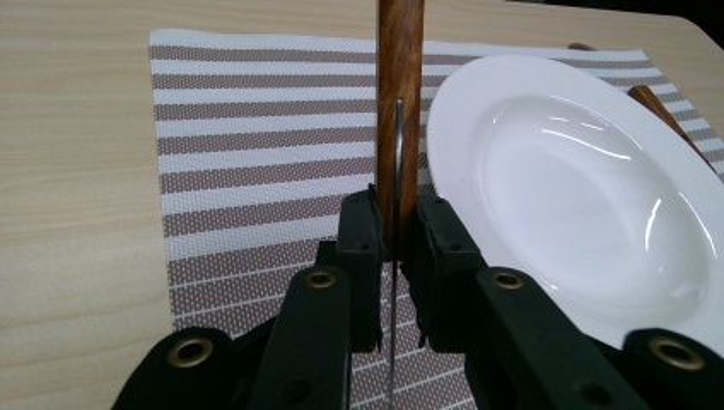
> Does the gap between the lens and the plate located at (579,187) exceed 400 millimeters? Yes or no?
No
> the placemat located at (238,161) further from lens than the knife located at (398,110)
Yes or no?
Yes
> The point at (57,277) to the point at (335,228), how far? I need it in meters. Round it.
0.12 meters
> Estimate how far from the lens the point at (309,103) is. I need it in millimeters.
228 millimeters
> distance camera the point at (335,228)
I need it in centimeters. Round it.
19 centimeters
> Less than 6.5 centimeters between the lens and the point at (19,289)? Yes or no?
No
